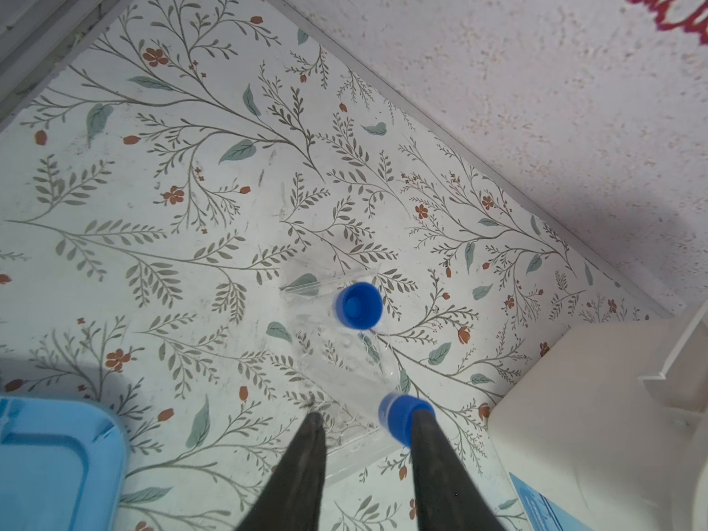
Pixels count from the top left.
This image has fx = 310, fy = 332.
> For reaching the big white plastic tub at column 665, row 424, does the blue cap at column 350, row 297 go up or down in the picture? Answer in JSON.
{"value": "down"}
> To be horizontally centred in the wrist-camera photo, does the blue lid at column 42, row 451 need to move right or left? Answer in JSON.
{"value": "right"}
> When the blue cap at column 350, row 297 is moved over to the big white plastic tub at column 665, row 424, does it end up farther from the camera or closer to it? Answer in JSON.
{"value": "farther"}
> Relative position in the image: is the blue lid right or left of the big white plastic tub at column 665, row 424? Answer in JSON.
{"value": "left"}
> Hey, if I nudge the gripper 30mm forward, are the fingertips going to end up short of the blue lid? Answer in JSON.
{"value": true}
